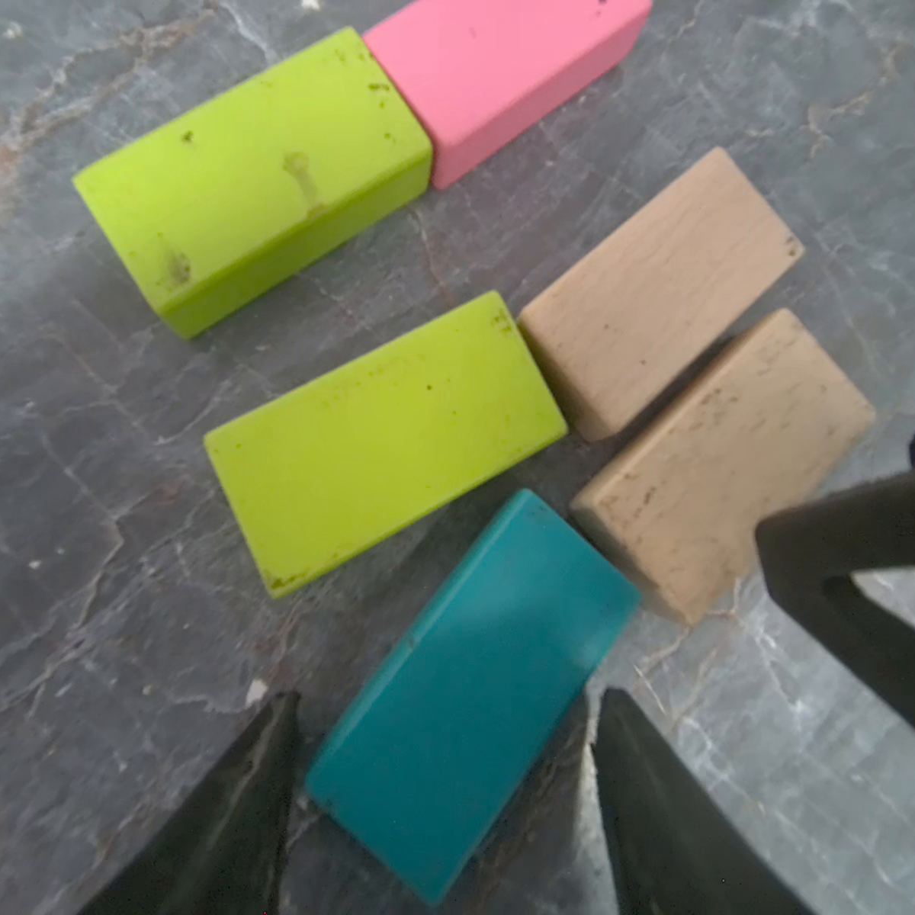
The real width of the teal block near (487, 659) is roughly 3.1 centimetres.
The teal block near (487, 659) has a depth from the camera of 9.0 centimetres.
